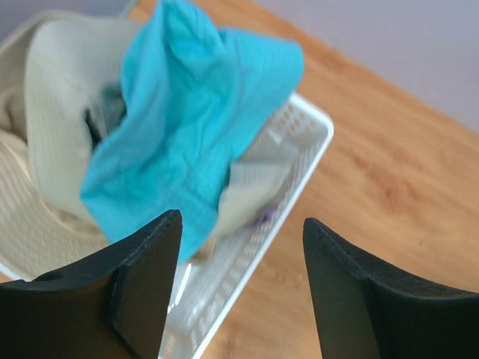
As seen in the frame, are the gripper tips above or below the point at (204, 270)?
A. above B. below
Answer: A. above
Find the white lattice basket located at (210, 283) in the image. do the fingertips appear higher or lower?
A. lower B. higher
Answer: B. higher
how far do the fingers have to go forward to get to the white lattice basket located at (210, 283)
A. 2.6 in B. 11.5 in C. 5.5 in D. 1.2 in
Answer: A. 2.6 in
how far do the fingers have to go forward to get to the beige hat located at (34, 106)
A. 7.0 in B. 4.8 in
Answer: B. 4.8 in
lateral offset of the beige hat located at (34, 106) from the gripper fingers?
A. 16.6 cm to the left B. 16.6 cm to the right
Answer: A. 16.6 cm to the left
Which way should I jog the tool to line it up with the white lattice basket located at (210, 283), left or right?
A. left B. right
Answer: A. left
